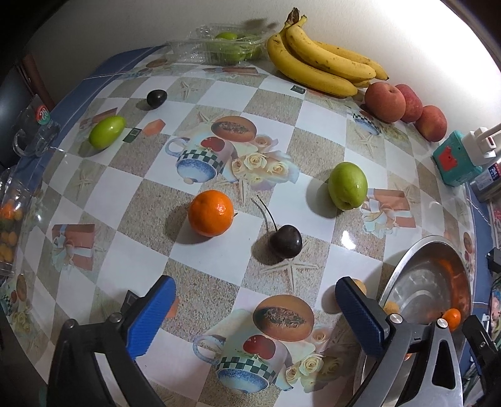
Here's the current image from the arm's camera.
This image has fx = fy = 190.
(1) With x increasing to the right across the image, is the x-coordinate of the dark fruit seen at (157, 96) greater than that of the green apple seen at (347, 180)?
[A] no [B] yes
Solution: [A]
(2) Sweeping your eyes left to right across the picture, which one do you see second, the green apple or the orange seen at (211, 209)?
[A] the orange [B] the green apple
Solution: [B]
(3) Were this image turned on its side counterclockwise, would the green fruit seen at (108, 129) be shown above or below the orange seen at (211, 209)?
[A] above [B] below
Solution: [B]
